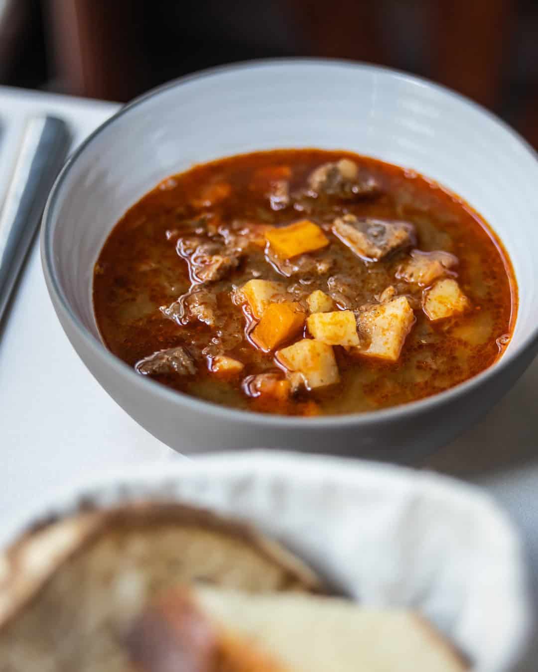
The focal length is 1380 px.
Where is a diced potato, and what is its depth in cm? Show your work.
Pixel: (386, 328)
Edges: (368, 356), (405, 297)
Apparent span = √((405 − 368)² + (356 − 297)²) = 70 px
Physical span ≈ 2.1 cm
Depth = focal length × physical span ÷ apparent span = 1380 × 2.1 ÷ 70 = 41.4 cm
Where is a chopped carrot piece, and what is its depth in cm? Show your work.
Pixel: (297, 238)
Edges: (269, 242), (326, 236)
Apparent span = √((326 − 269)² + (242 − 236)²) = 57 px
Physical span ≈ 1.9 cm
Depth = focal length × physical span ÷ apparent span = 1380 × 1.9 ÷ 57 = 46.0 cm
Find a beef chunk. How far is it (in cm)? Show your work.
Pixel: (372, 236)
Edges: (332, 231), (413, 240)
Apparent span = √((413 − 332)² + (240 − 231)²) = 81 px
Physical span ≈ 2.7 cm
Depth = focal length × physical span ÷ apparent span = 1380 × 2.7 ÷ 81 = 46.0 cm
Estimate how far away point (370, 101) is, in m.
0.51
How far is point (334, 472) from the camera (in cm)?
32.0
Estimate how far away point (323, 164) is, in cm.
50.8
